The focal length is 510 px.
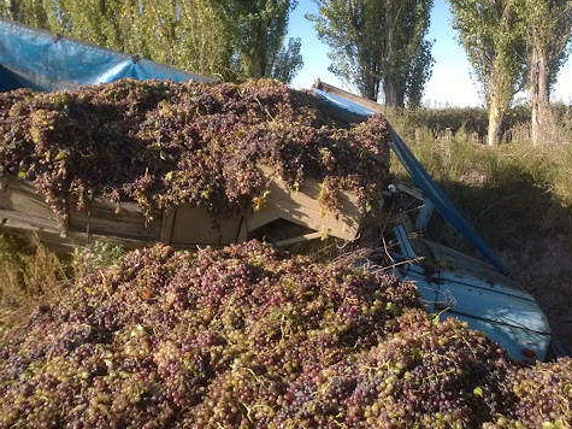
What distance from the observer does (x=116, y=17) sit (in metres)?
13.3

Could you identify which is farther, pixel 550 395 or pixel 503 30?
pixel 503 30

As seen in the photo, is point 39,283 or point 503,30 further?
point 503,30

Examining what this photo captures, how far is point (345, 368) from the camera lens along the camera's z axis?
2.67 meters

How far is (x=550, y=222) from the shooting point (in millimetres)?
7625

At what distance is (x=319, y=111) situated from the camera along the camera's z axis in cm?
550

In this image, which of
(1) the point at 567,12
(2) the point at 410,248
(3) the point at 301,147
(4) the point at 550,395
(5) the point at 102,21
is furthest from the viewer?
(5) the point at 102,21

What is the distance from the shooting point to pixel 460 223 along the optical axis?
6.52 metres

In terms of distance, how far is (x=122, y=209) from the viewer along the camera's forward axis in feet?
13.1

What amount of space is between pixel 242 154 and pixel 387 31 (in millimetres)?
11850

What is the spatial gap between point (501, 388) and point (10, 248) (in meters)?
3.91

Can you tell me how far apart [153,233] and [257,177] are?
103 centimetres

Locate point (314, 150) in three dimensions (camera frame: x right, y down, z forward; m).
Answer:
(0.23, -0.52, 4.12)

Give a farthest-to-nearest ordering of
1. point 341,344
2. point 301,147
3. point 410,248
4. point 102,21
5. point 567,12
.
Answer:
point 102,21
point 567,12
point 410,248
point 301,147
point 341,344

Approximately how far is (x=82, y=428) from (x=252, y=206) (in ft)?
6.92

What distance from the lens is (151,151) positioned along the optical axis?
4.22m

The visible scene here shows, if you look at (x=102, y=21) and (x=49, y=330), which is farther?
(x=102, y=21)

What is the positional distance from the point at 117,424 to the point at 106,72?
586 centimetres

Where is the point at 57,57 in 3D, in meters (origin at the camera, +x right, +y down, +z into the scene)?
(-3.30, -2.26, 7.21)

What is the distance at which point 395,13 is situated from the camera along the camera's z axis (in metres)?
14.1

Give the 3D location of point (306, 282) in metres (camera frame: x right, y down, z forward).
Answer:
(0.13, 0.44, 3.29)

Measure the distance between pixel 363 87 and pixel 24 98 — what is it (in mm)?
12410

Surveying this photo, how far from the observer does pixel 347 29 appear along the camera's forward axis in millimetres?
14829
